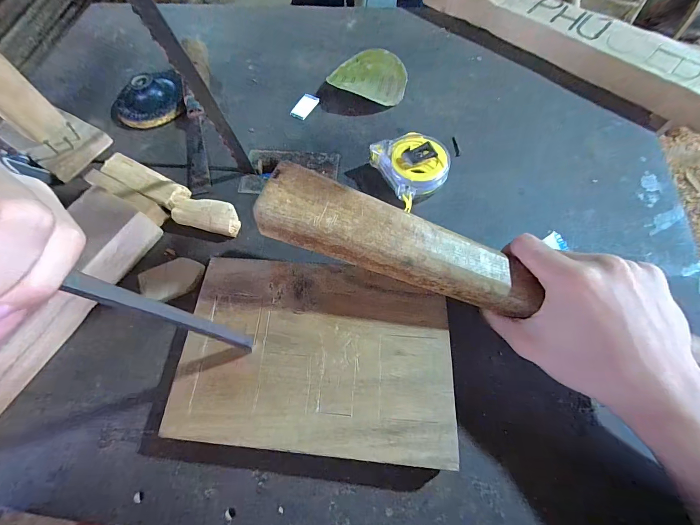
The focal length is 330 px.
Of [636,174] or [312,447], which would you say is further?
[636,174]

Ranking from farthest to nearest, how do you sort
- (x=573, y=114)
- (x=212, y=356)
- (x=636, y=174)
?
(x=573, y=114) > (x=636, y=174) > (x=212, y=356)

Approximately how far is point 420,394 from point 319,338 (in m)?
0.09

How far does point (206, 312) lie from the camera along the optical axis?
0.27 metres

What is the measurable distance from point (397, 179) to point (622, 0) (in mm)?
963

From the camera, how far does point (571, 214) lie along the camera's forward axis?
0.32m

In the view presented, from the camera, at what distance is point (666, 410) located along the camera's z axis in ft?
0.60

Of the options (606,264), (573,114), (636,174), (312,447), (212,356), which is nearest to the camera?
(606,264)

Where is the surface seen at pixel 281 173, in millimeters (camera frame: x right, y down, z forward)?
(-49, -64, 235)

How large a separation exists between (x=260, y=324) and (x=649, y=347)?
0.842 ft

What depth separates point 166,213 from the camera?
0.33m

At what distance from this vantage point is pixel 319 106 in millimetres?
400

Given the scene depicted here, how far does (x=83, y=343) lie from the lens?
0.950 ft

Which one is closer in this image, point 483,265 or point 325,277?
point 483,265

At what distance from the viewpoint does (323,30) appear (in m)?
0.48

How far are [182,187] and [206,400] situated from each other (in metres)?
0.22

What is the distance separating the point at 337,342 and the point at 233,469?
120 millimetres

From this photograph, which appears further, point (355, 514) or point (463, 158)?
point (463, 158)

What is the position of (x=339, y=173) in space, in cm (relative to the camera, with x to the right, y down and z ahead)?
(-1.1, -9.8, 35.8)

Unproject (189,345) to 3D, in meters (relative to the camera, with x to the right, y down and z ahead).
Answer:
(-0.127, 0.066, 0.259)

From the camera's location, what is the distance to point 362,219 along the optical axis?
0.758 ft

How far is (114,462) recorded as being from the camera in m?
0.25
